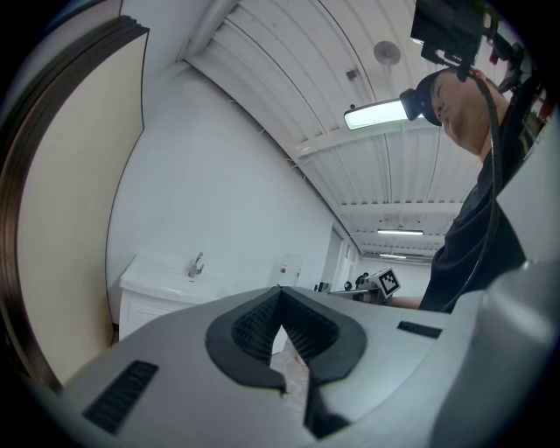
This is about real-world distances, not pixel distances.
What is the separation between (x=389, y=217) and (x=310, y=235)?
2245mm

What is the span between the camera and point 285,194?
2.03 meters

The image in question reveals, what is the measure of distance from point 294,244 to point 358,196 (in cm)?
176.4

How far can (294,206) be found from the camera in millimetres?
2184

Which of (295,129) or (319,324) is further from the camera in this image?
(295,129)

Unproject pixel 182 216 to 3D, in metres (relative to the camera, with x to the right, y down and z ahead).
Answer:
(-0.881, -0.076, 1.035)

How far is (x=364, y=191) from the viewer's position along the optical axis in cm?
232.7

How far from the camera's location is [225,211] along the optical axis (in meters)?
1.34

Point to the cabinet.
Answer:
[144,293]

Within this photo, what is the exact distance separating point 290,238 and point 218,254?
3.910ft

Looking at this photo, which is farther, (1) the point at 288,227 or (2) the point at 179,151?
(1) the point at 288,227

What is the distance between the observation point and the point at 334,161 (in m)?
1.94

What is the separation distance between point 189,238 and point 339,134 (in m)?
2.06

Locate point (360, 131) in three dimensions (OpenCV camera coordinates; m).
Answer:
(0.930, -1.080, 1.190)

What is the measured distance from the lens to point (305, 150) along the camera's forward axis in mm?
1724

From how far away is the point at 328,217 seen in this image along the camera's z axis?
3192mm

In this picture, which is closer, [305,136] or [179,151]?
[179,151]

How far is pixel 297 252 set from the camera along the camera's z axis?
2269mm
